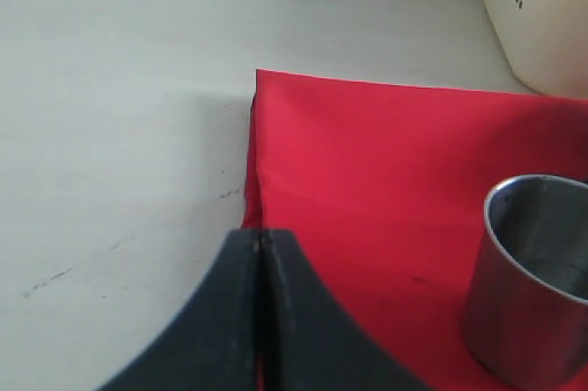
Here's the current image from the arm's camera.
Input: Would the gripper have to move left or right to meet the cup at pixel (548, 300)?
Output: Right.
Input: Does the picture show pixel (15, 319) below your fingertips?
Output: Yes.
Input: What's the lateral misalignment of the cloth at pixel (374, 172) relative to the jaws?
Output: 3 inches right.
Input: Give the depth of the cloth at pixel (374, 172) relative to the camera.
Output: 15 inches.
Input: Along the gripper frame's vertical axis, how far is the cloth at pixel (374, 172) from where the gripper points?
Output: 4 inches down.
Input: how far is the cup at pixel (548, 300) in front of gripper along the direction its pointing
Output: 4 inches.
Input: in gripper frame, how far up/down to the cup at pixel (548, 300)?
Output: 3 inches down.
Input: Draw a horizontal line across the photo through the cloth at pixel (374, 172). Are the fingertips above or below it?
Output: Below.
